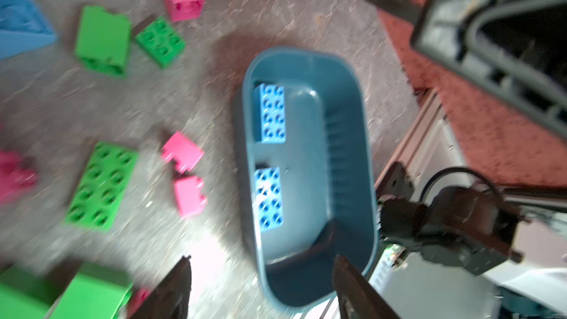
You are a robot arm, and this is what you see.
Q1. If the blue brick at column 268, row 185 were moved slightly rightward in the frame, would it get farther from the small pink brick at column 180, row 150 in the image?
A1. Yes.

Q2. If something struck the small green brick at column 108, row 170 on its right as seen in the photo, would the small green brick at column 108, row 170 move toward the middle or the edge of the frame?
A2. The edge.

Q3. If the two objects switched spots, which would shift left in the camera's view, the small pink brick at column 180, row 150 or the blue brick at column 268, row 185?
A3. The blue brick.

